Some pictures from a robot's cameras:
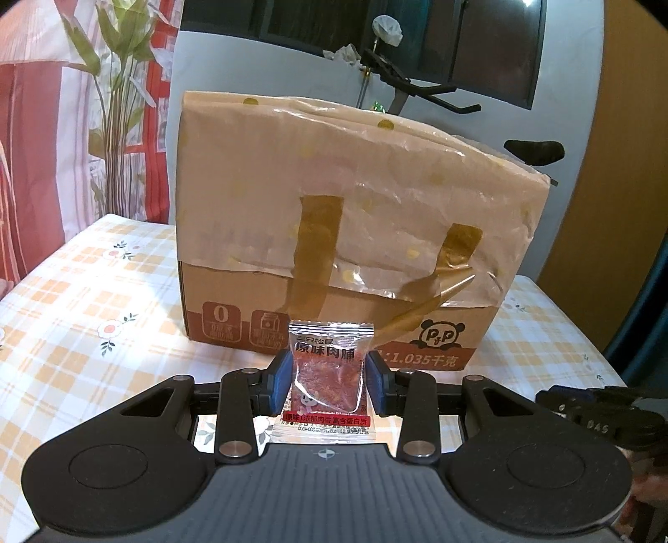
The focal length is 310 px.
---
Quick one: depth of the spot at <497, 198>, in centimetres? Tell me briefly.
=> Roughly 20.5 centimeters from the viewpoint.
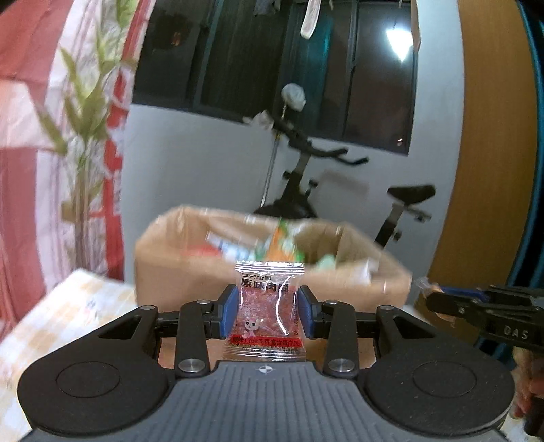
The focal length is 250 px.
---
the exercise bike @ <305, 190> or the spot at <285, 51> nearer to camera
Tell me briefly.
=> That would be the exercise bike @ <305, 190>.
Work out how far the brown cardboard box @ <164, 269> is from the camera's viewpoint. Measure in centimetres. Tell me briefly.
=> About 21.4 centimeters from the camera.
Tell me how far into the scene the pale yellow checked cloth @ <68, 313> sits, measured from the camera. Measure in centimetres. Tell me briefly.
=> 36.2 centimeters or so.
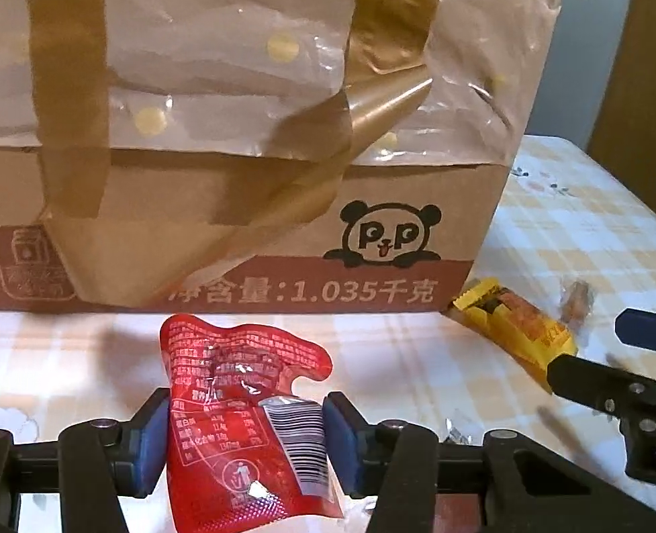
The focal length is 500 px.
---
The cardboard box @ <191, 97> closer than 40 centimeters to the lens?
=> yes
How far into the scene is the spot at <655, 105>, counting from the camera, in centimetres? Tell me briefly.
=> It's 61.2 centimeters away.
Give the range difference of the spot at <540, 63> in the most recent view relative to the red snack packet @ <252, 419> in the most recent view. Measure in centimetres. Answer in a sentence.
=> The spot at <540, 63> in the most recent view is farther by 4.8 centimeters.
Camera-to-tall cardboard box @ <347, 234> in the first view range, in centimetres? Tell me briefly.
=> Close to 22.2 centimeters.
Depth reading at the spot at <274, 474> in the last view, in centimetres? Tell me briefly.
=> Around 12.3 centimeters.
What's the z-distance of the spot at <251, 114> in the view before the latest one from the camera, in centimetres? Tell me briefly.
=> Estimated at 165.0 centimeters.
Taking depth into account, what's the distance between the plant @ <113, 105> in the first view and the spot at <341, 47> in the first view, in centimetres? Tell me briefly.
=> Close to 143.1 centimeters.
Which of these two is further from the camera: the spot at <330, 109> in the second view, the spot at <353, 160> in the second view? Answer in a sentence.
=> The spot at <330, 109> in the second view lies farther out.
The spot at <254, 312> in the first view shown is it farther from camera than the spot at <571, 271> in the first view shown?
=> no
